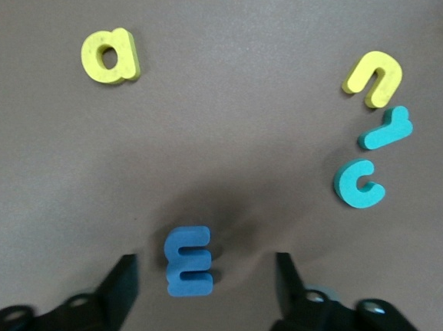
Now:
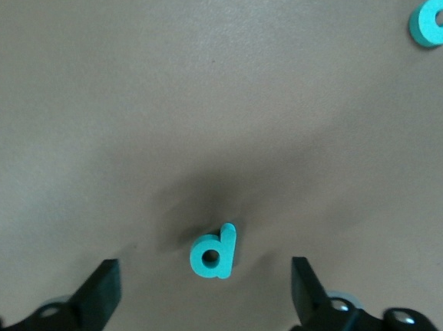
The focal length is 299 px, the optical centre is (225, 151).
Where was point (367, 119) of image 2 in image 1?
hidden
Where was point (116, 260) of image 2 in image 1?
on the gripper
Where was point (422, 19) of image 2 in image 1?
[343, 185]
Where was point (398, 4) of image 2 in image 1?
[322, 164]
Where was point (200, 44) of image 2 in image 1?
[121, 201]
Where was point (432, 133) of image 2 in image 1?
[362, 287]
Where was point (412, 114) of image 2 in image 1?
[340, 268]
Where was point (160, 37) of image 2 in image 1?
[82, 193]
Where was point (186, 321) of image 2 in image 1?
out of view
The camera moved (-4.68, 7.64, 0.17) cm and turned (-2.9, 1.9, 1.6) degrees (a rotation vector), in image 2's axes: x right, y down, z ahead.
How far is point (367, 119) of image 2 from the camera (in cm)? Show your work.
Same point in image 1: hidden, so can't triangulate
Estimated depth ≈ 16.7 cm
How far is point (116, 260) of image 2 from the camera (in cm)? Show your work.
Same point in image 1: it moves with the camera, so can't triangulate
Estimated depth ≈ 14.6 cm
